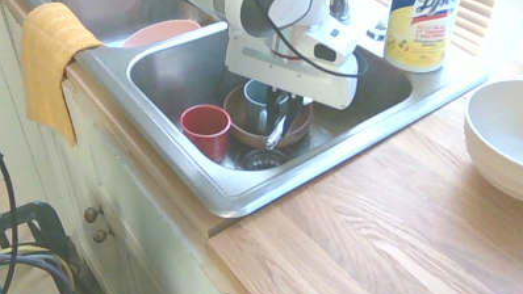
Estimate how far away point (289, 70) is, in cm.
73.8
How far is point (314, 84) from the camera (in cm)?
73.0
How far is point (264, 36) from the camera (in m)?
0.61
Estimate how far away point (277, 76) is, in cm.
75.4
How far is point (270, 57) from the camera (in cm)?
74.5
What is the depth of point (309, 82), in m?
0.73
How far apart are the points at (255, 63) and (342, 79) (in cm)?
13.5
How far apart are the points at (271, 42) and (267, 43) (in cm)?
1.1
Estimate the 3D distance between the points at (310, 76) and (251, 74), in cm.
9.6
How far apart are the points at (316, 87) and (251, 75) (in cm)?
10.3
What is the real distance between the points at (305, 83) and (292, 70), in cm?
2.6
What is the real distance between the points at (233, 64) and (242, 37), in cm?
5.4
